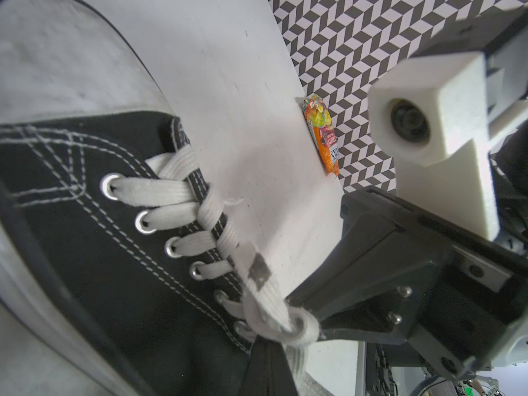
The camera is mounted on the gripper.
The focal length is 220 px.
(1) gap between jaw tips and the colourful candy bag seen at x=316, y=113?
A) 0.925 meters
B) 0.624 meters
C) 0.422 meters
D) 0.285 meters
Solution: C
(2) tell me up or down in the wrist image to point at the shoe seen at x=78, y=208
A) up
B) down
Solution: A
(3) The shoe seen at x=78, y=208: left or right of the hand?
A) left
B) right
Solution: A
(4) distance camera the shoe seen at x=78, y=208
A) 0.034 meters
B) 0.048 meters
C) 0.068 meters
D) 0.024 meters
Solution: C
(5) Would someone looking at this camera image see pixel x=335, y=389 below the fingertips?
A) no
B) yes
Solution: B
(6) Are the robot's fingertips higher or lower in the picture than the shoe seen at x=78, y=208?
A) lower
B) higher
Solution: A
